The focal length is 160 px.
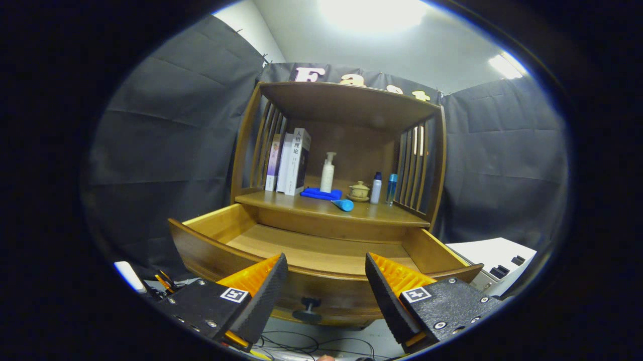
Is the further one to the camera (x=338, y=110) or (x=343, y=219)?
(x=338, y=110)

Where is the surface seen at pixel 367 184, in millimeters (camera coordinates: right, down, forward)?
(182, -12, 696)

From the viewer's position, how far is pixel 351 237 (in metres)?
0.46

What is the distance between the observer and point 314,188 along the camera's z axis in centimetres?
67.1

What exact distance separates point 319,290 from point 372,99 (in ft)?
1.65

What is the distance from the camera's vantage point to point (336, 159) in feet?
2.27

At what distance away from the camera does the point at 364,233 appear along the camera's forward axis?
0.46m

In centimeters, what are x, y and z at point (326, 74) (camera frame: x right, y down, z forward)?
(0.9, -117.3, 115.2)

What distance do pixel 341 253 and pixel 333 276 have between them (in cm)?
23.9

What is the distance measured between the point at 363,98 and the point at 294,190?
1.316 feet

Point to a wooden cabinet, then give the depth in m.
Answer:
(341,165), 0.694 m

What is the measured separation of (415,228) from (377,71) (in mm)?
1626

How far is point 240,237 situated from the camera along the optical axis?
0.37 metres

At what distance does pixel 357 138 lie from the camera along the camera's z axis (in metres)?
0.68

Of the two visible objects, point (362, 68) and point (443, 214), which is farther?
point (362, 68)

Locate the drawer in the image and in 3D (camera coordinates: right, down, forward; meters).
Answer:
(321, 251), at (-0.010, 0.180, 0.374)

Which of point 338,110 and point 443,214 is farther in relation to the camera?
point 443,214

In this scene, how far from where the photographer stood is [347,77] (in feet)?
3.77

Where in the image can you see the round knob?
[307, 313]

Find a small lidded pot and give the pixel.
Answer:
(359, 191)

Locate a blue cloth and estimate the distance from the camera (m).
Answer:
[321, 193], 0.565 m

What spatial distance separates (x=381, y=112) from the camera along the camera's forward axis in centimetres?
47.5
